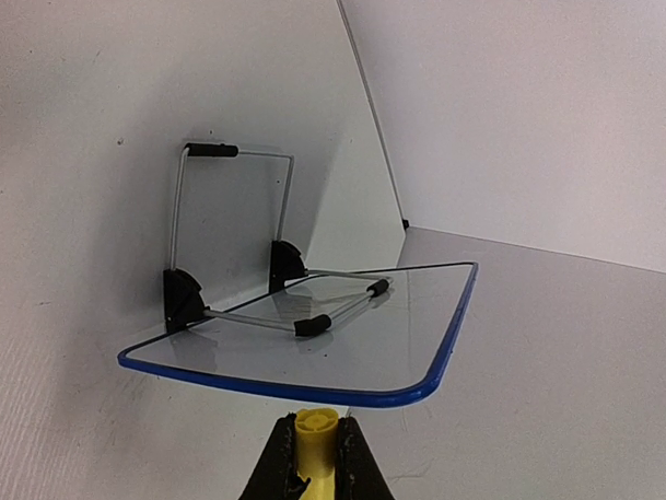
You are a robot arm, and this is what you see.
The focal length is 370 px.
Depth reading at pixel (500, 311) (cm)?
Answer:
86.3 cm
Estimate, in the real 3D scene, the distance from pixel (500, 311) to pixel (532, 244). Answer in cm.
Answer:
20.4 cm
Where along the depth axis is pixel (359, 391), counting from the camera (cm)?
Answer:
14.6 cm
Distance of pixel (183, 257) from camera < 20 cm?
Answer:
No
Estimate depth: pixel (240, 24). Answer in cm.
Answer:
29.4 cm
Which is further off, pixel (168, 422) or pixel (532, 244)?
Answer:
Pixel (532, 244)
Distance of pixel (43, 294) from the lens (cm)?
Answer:
18.1 cm
Estimate the real-world distance between pixel (240, 24) and pixel (168, 422). Answer in cm.
Answer:
37.8 cm
